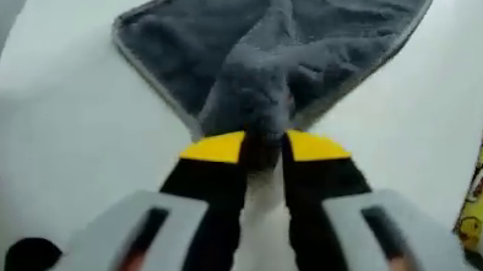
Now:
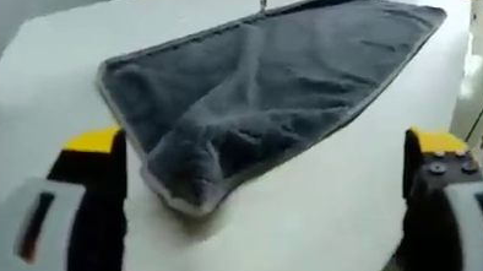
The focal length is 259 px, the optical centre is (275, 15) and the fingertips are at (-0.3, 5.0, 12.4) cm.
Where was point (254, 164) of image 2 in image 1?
[312, 103]
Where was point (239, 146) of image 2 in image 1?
[301, 83]
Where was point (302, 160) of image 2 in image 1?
[360, 92]
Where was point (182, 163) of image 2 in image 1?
[244, 117]
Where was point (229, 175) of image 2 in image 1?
[292, 118]
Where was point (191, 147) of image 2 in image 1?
[251, 95]
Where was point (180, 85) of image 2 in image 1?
[209, 28]
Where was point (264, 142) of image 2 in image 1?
[325, 76]
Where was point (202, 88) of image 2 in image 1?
[236, 28]
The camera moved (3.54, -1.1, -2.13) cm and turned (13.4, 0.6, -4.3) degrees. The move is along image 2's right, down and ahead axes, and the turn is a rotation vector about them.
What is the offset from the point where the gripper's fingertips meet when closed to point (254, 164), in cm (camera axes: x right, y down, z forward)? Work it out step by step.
In image 1: (312, 103)
Lens distortion: too large to triangulate
Estimated depth ≈ 17.4 cm
Right of the camera ≈ -1.6 cm
Down from the camera ≈ 11.4 cm
From the fingertips = (right, down, depth) - fingertips = (-1.6, 11.4, 17.4) - (-0.3, 5.0, 12.4) = (-1.3, 6.4, 5.0) cm
Would closing now pinch that exact spot? no
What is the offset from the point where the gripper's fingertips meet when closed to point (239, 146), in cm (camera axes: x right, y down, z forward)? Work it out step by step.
In image 1: (301, 83)
Lens distortion: significant, but it mostly cancels in the depth
With the camera's turn undone = (301, 83) rotated by (-13.4, -0.6, 4.3) degrees = (293, 155)
Disparity in x = 293 - 239 = 54 px
Pixels from centre = 293 - 275 = 18 px
Depth = (focal length * move right - pixels from centre * move ahead) / disparity = (259 * 3.54 - 18 * (-2.13)) / 54 = (916.86 - (-38.34)) / 54 = 955.2 / 54 = 17.7 cm
Right of the camera ≈ -2.7 cm
Down from the camera ≈ 9.9 cm
From the fingertips = (right, down, depth) - fingertips = (-2.7, 9.9, 17.7) - (-0.3, 5.0, 12.4) = (-2.4, 4.9, 5.3) cm
Would closing now pinch that exact spot? no
